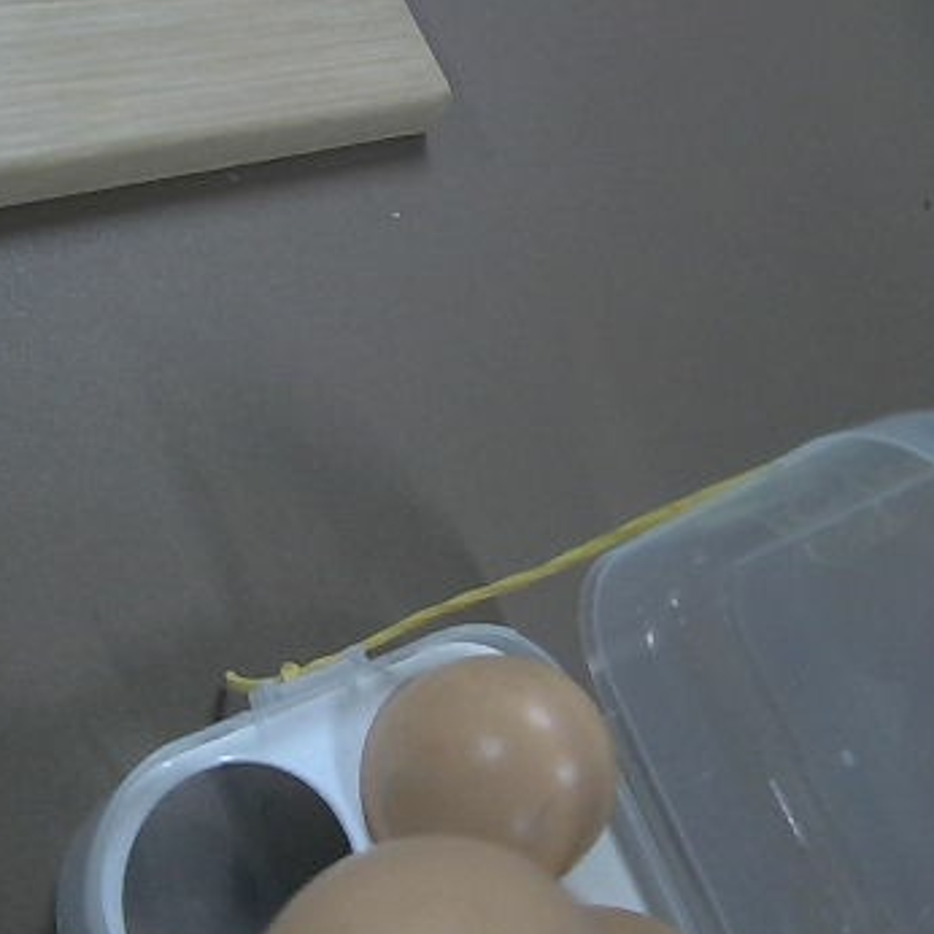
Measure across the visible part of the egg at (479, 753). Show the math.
Real size ~ 4.3 cm
Edges: (370, 732), (616, 781)
Size in the image = sqrt((616 - 370)**2 + (781 - 732)**2) = 251 px
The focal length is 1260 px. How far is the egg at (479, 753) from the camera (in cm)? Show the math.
Depth = focal length * real size / size in the image = 1260 * 4.3 / 251 = 21.6 cm
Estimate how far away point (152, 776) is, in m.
0.205
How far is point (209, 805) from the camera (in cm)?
23.8
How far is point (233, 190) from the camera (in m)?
0.306
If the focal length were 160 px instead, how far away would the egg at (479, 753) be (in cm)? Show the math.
Depth = focal length * real size / size in the image = 160 * 4.3 / 251 = 2.7 cm
